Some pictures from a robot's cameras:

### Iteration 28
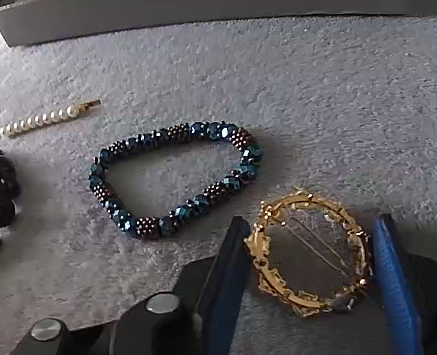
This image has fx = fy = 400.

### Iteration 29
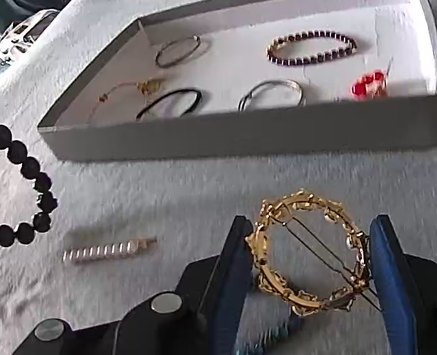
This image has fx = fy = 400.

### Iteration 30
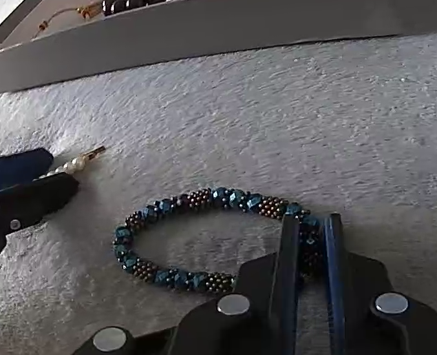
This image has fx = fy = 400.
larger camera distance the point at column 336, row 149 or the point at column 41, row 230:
The point at column 41, row 230
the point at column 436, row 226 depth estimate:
0.111 m
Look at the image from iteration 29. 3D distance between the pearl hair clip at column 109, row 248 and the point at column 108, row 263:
0.009 m
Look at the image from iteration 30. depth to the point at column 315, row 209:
0.131 m
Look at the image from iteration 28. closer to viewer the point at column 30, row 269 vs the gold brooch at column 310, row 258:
The gold brooch at column 310, row 258
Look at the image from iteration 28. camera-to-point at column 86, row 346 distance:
0.077 m
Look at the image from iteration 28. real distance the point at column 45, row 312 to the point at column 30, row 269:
0.022 m
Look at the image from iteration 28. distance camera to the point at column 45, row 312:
0.130 m
